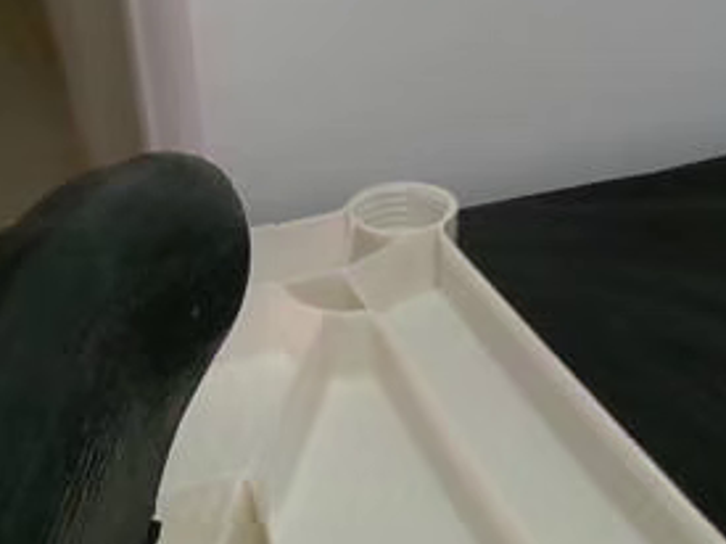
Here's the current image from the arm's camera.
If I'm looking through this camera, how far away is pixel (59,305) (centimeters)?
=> 7.2 centimeters.
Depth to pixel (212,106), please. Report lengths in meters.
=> 0.540 meters.
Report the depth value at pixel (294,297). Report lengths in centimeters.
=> 49.6 centimeters.
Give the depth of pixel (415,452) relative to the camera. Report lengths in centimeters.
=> 41.7 centimeters.
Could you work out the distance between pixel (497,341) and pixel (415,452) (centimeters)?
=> 6.2 centimeters.
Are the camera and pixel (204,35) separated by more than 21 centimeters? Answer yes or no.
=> Yes.
